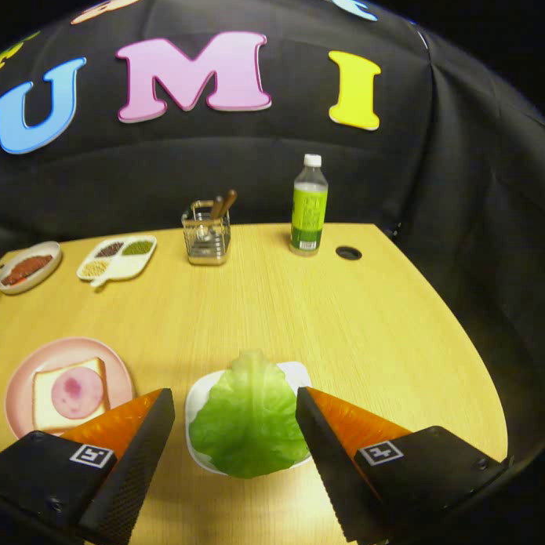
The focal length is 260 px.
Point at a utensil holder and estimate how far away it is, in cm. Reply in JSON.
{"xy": [207, 232], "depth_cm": 44.4}
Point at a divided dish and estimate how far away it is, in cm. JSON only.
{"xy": [118, 258], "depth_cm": 50.6}
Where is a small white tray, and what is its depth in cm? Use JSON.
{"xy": [198, 398], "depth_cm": 25.9}
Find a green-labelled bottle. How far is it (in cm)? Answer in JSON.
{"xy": [309, 206], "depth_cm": 41.3}
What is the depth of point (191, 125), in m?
0.490
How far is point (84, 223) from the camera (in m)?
0.638
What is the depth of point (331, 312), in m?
0.362
